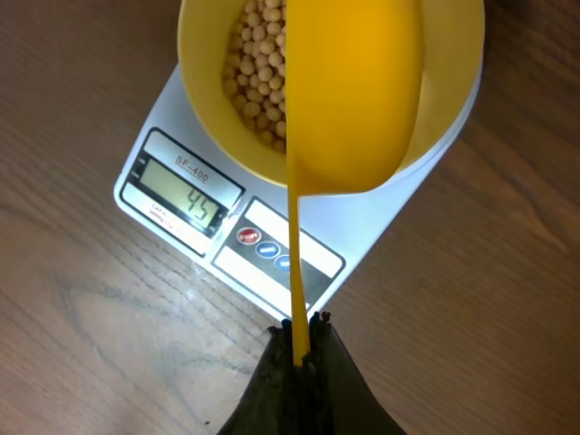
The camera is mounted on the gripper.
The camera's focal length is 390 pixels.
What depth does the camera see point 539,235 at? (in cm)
Approx. 23.4 cm
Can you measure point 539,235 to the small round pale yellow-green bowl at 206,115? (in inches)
Approx. 8.1 in
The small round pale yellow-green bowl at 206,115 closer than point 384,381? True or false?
True
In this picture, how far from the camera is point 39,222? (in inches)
Approx. 11.0 in
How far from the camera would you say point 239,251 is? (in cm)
Approx. 24.4 cm
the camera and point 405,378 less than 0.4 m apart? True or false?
True
